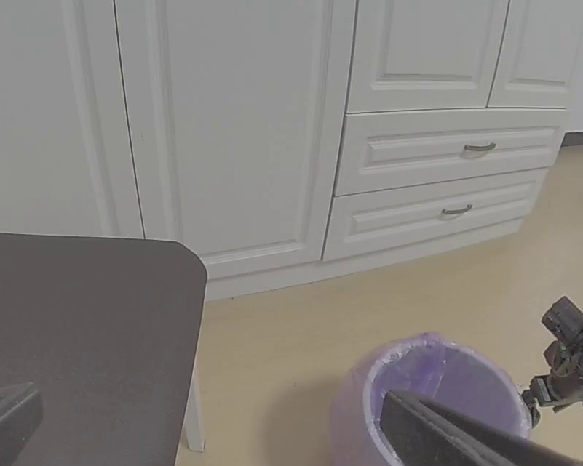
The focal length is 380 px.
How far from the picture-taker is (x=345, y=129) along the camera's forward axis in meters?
0.731

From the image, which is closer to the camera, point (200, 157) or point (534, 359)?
point (200, 157)

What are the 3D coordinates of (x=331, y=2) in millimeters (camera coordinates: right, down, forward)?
(80, -382, 573)

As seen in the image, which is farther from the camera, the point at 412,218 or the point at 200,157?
the point at 412,218

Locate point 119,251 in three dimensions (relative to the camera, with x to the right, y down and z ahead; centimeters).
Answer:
(-16.8, 1.9, 34.4)

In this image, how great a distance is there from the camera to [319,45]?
611 millimetres

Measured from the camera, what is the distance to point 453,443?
68 mm

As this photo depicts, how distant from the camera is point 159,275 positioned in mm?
325

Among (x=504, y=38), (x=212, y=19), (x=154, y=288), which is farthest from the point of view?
(x=504, y=38)

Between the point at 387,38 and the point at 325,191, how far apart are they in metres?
0.330

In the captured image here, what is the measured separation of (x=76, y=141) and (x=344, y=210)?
578mm

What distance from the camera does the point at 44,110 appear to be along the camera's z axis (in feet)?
1.588

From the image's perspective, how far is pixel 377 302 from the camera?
3.120 feet

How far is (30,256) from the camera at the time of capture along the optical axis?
0.315m

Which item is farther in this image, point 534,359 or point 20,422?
point 534,359

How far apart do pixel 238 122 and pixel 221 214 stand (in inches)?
7.65

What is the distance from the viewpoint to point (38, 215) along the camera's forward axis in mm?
580

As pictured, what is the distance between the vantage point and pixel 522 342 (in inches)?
34.34

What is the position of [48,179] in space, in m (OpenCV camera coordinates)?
(-0.412, -0.090, 0.551)

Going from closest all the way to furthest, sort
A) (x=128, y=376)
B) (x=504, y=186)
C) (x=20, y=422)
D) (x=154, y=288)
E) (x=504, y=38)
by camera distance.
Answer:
(x=20, y=422) < (x=128, y=376) < (x=154, y=288) < (x=504, y=38) < (x=504, y=186)

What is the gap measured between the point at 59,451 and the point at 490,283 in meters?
1.116

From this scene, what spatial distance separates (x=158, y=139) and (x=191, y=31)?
187mm

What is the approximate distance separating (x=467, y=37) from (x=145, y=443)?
0.878 meters
